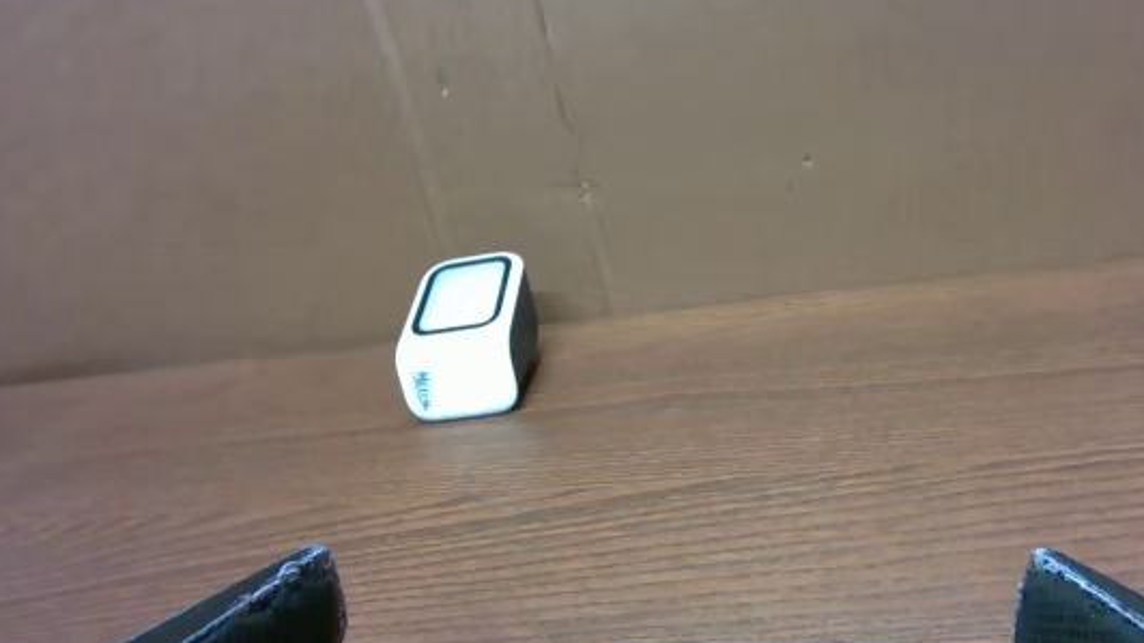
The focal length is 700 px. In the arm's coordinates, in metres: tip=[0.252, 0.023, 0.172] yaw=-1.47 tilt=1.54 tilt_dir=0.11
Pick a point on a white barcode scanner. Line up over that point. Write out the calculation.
White barcode scanner: pixel (469, 340)
Going straight down, the gripper lands: below the picture
Offset right in the picture ~ -0.179 m
Offset up in the picture ~ 0.385 m
Picture right, in the arm's axes = (cos(yaw), sin(yaw)) = (cos(-1.47), sin(-1.47)) = (0.101, -0.995)
Picture up, in the arm's axes = (-sin(yaw), cos(yaw)) = (0.995, 0.101)
Move = offset right * picture right + offset up * picture up = -0.179 * (0.101, -0.995) + 0.385 * (0.995, 0.101) = (0.365, 0.217) m
New position = tip + move = (0.252, 0.023) + (0.365, 0.217) = (0.617, 0.240) m
Distance to move = sqrt(0.365**2 + 0.217**2) = 0.425 m
Lined up to begin with (within 0.02 m)? 0.425 >= 0.02, so no
